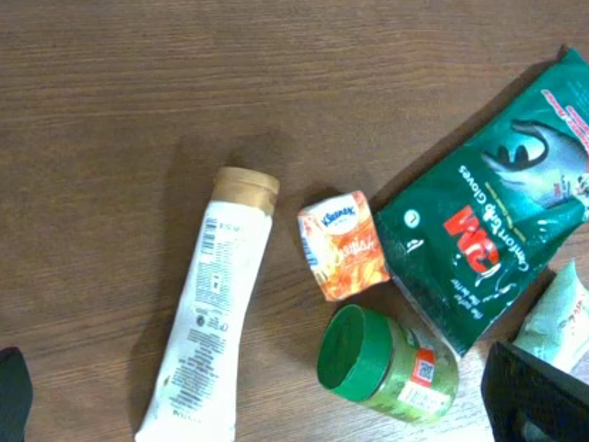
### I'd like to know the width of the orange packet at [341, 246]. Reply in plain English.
About 2.2 in, judging by the image.

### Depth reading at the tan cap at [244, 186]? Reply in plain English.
Depth: 12.7 in.

